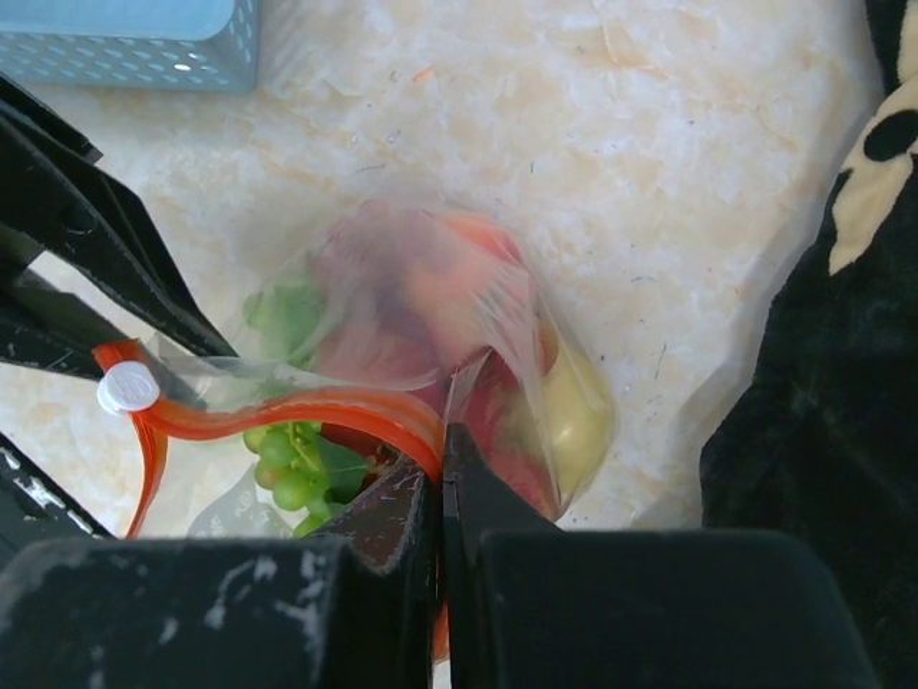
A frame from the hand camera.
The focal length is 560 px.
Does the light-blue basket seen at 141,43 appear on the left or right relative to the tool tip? Left.
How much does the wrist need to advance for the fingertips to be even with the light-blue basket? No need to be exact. Around 8 in.
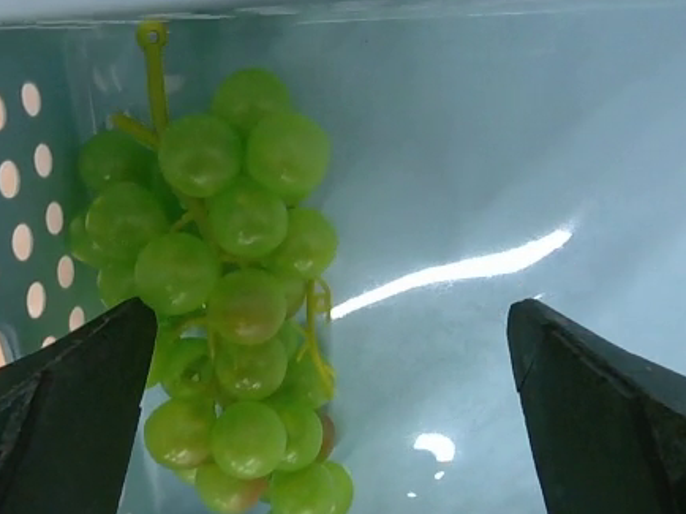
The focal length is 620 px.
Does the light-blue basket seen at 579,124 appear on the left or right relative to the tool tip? Right.
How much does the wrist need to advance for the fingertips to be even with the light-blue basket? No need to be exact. Around 2 in.
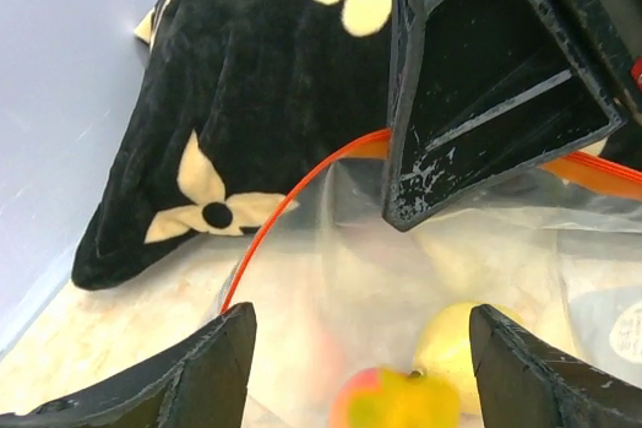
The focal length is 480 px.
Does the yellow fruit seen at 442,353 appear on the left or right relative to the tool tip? Right.
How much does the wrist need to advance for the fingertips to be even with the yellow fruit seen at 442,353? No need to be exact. Around 3 in.
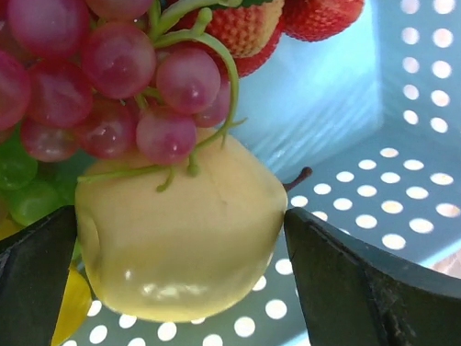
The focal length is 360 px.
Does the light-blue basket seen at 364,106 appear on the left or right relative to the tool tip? Right.
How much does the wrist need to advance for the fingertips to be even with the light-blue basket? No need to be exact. Around 3 in.
